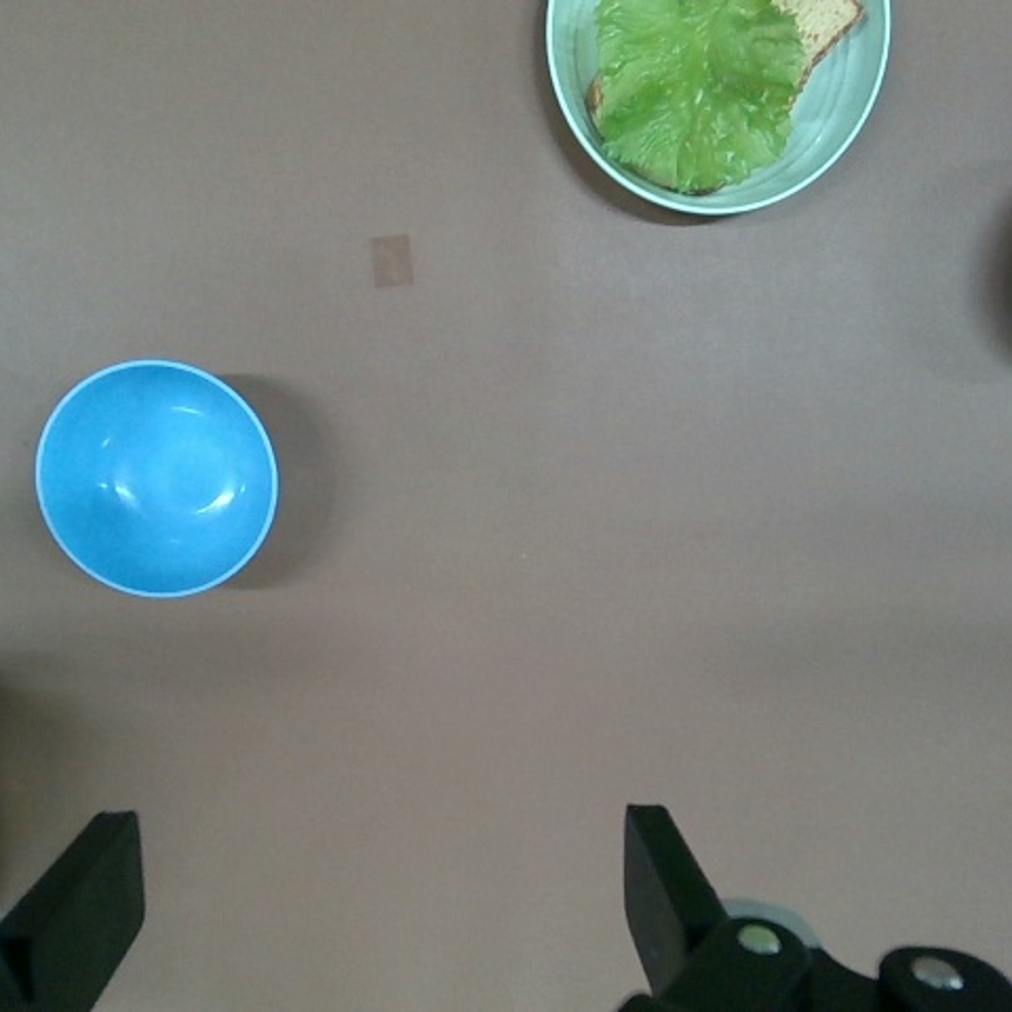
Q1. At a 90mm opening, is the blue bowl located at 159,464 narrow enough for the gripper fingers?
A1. no

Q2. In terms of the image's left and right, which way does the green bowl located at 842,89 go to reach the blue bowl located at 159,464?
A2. left

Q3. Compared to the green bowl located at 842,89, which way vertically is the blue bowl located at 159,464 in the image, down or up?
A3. down

